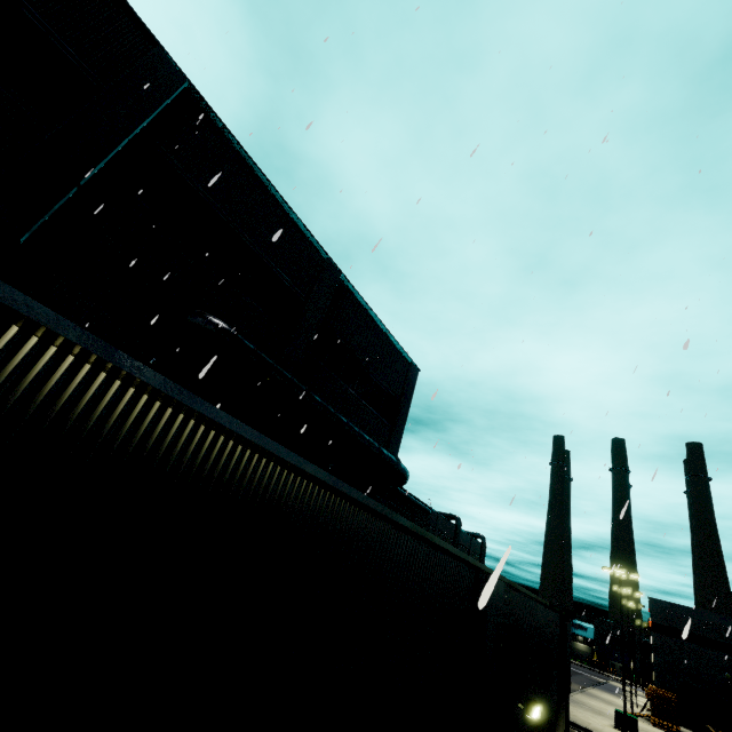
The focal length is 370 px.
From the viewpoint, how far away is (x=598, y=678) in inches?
2462

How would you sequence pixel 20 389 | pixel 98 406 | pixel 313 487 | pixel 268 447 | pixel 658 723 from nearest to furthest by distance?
pixel 20 389 → pixel 98 406 → pixel 268 447 → pixel 313 487 → pixel 658 723

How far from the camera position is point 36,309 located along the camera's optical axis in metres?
1.58

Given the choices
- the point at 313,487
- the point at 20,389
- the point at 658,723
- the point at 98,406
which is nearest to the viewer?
the point at 20,389

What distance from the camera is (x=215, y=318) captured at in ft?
34.0

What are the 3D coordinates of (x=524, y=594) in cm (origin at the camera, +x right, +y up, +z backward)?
(341, -491, -788)

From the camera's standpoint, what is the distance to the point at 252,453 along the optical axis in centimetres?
274

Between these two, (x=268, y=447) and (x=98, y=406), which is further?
(x=268, y=447)

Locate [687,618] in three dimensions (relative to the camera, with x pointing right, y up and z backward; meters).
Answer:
(35.46, -27.78, -40.31)

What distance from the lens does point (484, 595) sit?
4.33 feet

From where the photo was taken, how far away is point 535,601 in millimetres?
8859

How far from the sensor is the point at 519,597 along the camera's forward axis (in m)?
8.09

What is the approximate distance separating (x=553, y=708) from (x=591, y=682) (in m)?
62.8

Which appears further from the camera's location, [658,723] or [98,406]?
[658,723]

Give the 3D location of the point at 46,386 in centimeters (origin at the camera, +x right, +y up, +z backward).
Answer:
(-158, -10, -181)

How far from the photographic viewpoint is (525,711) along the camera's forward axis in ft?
26.2

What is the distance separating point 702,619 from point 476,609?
176ft

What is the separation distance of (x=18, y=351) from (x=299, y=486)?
2052 mm

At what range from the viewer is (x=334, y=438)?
1423 cm

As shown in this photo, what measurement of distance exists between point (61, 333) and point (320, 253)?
1440 centimetres

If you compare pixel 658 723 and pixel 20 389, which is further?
pixel 658 723

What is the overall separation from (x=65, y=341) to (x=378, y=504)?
9.12 feet

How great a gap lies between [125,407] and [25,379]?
1.49 ft
